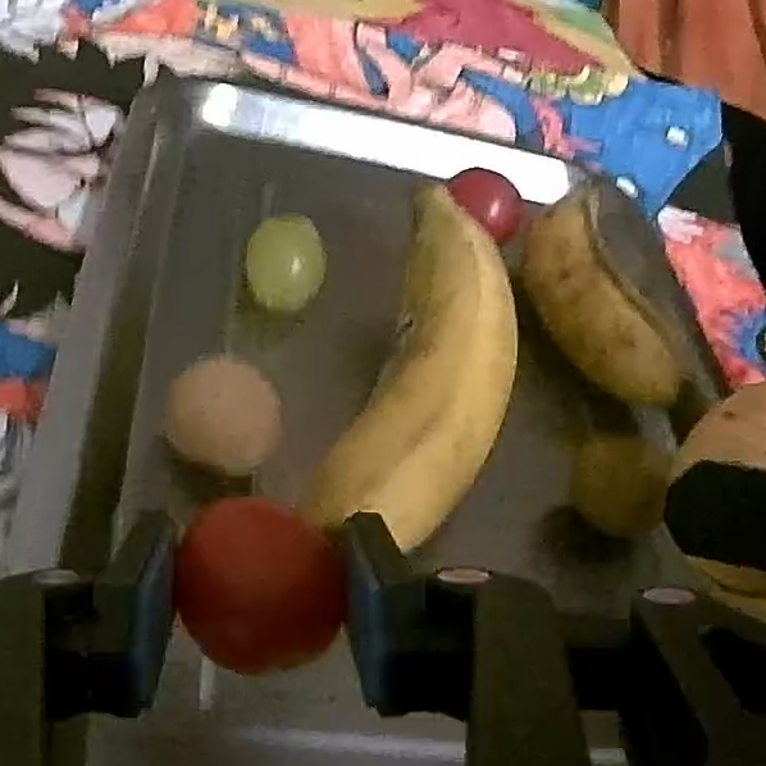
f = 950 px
Input: The small red tomato at (256, 582) lands on which side, left or right, if the image is flipped top-to-bottom? Answer in JSON.
Output: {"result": "left"}
Input: Gust hitting the metal tray at (122, 238) on its centre-facing side: would it move left or right in the photo? Answer in JSON.
Output: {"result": "left"}
Input: If a divider is placed between the green grape at (285, 258) and the darker banana at (596, 290), on which side of it in the image does the green grape at (285, 258) end up, left or right? Answer in JSON.
Output: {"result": "left"}
Input: Considering only the small red tomato at (256, 582) and the green grape at (285, 258), is the small red tomato at (256, 582) in the foreground or the background? Answer in JSON.
Output: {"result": "the foreground"}
Input: If this photo were flipped horizontally, left to right, would the darker banana at (596, 290) be on the right or left side of the green grape at (285, 258)? Answer in JSON.
Output: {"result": "left"}
